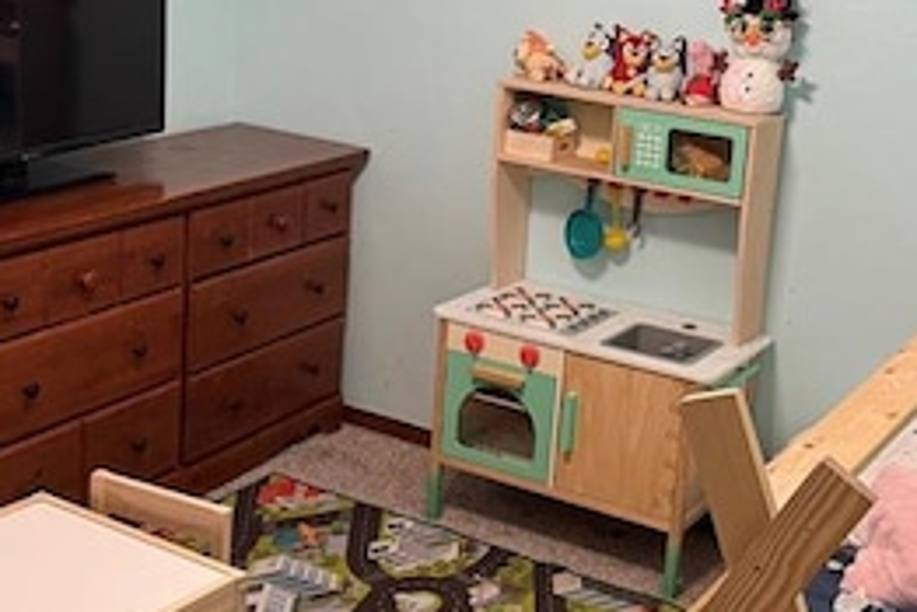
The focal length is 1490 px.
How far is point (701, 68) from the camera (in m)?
3.523
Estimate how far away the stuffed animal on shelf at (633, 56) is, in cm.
360.7
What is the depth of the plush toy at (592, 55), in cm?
364.6
